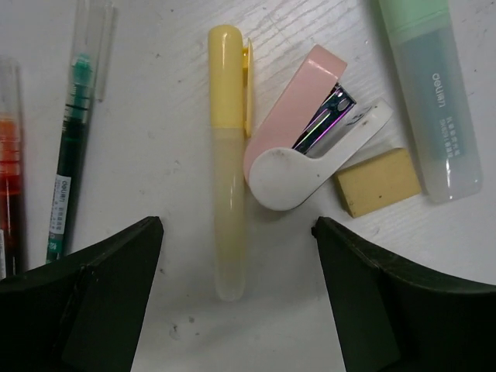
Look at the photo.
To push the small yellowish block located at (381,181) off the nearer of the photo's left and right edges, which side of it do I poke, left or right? left
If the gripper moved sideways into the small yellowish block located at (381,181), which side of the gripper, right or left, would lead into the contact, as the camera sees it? right
